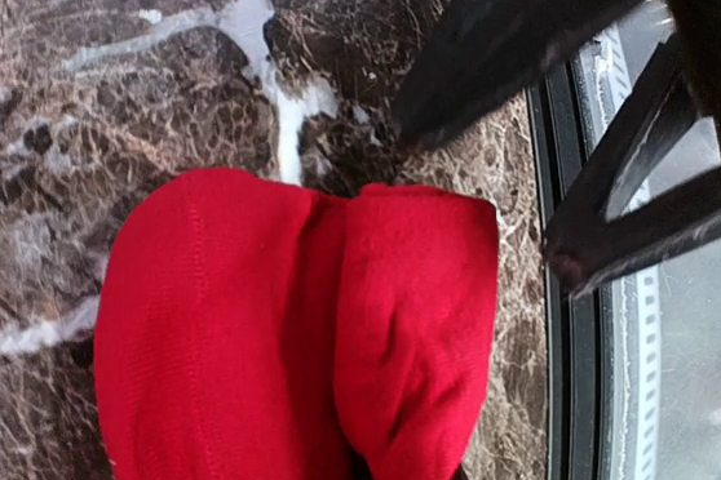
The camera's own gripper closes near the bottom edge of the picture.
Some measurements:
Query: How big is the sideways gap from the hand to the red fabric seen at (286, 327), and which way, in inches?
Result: Measured left/right from the fingertips, the red fabric seen at (286, 327) sits 1.0 inches left.
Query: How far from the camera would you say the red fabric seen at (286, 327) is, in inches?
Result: Measured from the camera, the red fabric seen at (286, 327) is 3.2 inches away.
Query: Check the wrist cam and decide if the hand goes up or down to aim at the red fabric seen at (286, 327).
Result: In image space, the end effector points at the red fabric seen at (286, 327) after moving up.
